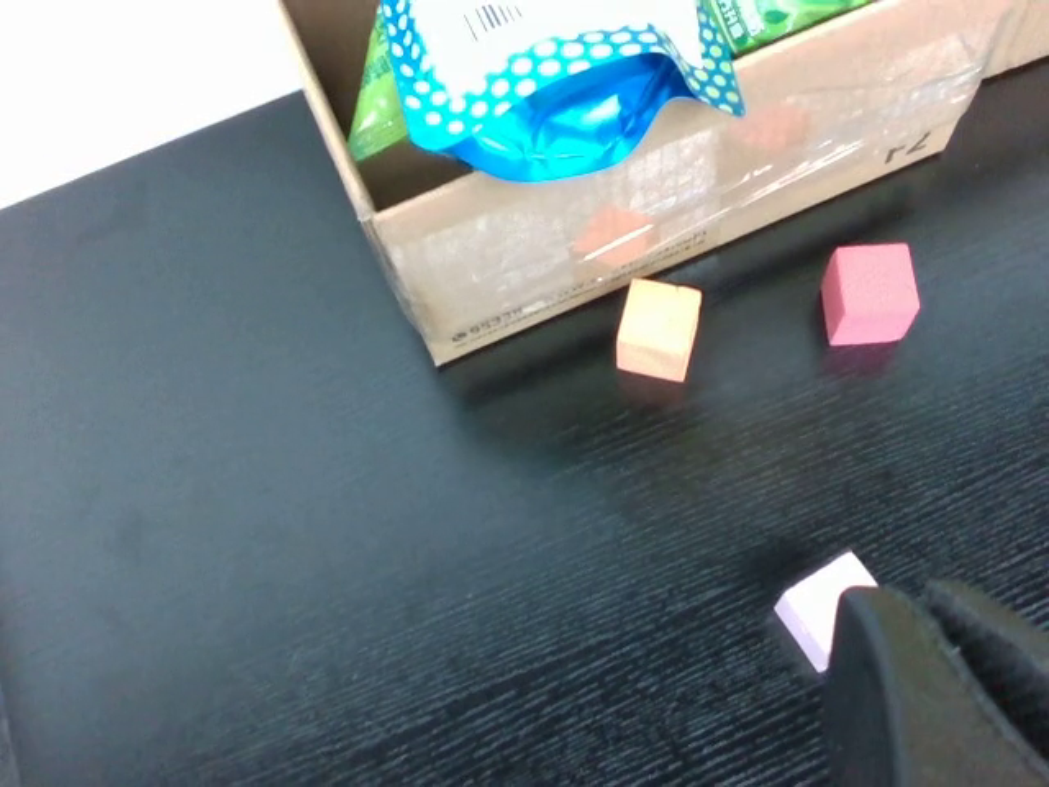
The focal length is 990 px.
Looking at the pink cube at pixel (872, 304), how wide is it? Around 4.5 cm
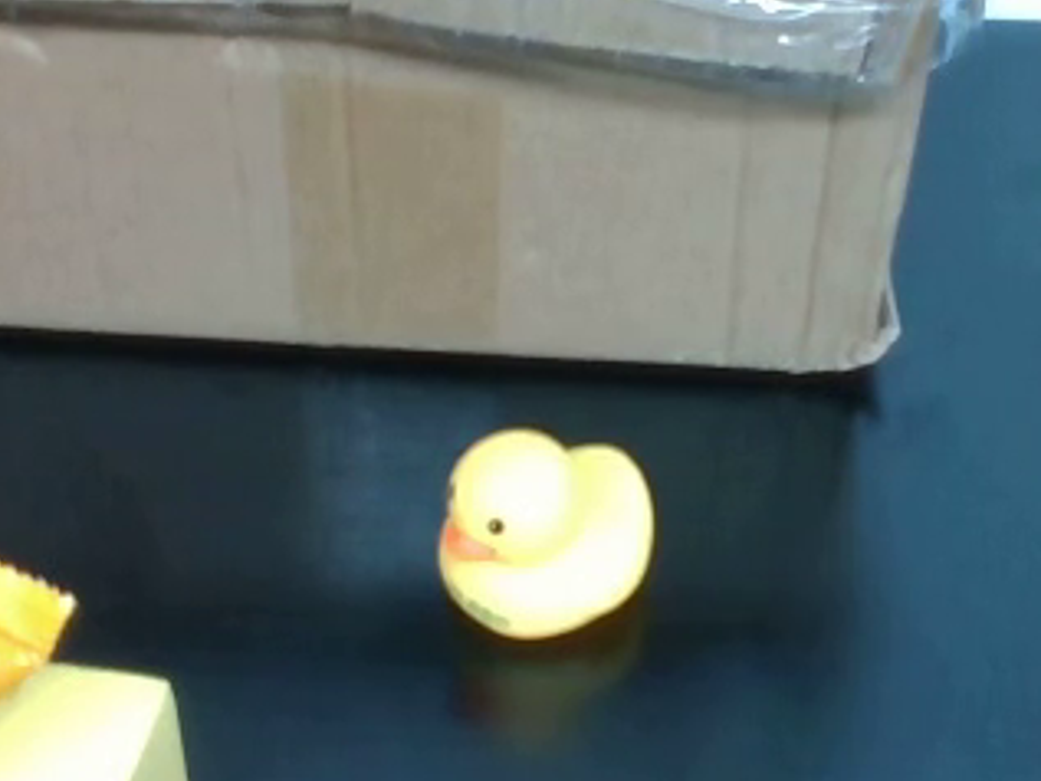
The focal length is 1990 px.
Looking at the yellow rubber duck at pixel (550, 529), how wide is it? Around 4.8 cm
